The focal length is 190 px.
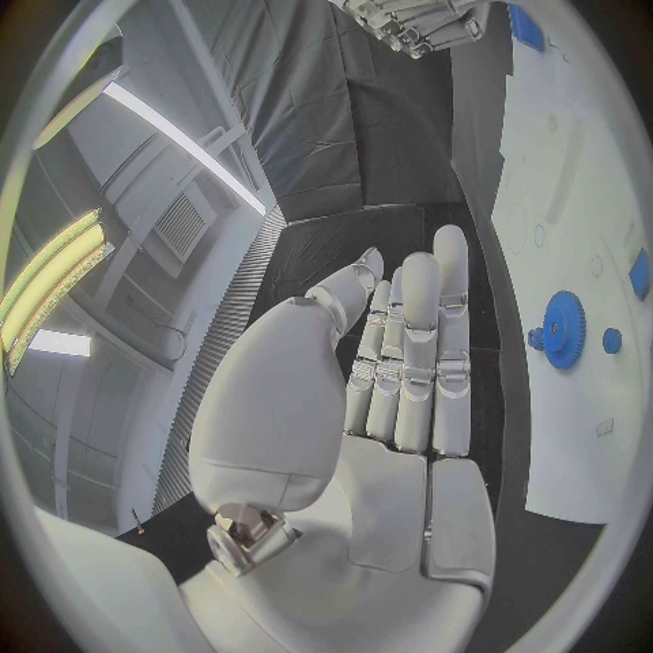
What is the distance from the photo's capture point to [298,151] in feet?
3.432

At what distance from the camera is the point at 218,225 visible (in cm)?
168.1

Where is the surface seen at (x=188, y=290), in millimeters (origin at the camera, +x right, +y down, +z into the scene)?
(-1390, -296, 1498)

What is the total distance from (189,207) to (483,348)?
2.402 metres

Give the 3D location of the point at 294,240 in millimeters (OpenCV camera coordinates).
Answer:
(-289, -581, 1449)

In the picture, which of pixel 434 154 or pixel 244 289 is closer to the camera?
pixel 434 154

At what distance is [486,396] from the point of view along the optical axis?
2.055 feet

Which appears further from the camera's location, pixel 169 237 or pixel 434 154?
pixel 169 237

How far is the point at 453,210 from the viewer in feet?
3.457

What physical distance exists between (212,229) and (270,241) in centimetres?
70.3

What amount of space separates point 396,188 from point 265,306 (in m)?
1.169

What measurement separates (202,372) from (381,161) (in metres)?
1.864

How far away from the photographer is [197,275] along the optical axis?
1.555 metres

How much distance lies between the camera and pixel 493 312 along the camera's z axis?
73.4cm

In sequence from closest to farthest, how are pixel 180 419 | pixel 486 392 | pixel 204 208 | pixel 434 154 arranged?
pixel 486 392 → pixel 434 154 → pixel 180 419 → pixel 204 208

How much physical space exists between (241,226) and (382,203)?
1516 mm

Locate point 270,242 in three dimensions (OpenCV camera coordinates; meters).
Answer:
(-0.563, -0.645, 1.631)

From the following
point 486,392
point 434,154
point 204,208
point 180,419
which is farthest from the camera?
point 204,208

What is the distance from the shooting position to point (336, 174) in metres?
1.149

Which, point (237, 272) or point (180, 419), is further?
point (237, 272)

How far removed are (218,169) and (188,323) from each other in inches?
45.98

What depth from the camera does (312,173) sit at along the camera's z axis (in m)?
1.162

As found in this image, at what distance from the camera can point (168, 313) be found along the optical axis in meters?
1.380
